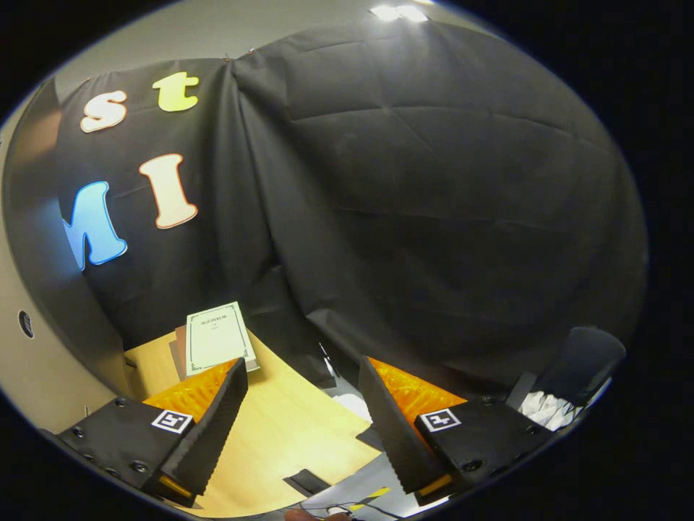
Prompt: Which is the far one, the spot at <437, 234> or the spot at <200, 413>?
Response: Probably the spot at <437, 234>.

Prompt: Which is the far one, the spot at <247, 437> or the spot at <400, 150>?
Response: Probably the spot at <400, 150>.

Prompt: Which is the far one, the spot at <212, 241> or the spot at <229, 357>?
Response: Probably the spot at <212, 241>.

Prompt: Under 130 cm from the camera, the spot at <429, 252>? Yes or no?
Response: Yes.

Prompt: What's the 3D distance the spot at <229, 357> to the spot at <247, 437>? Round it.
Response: Around 20 cm, point to point.

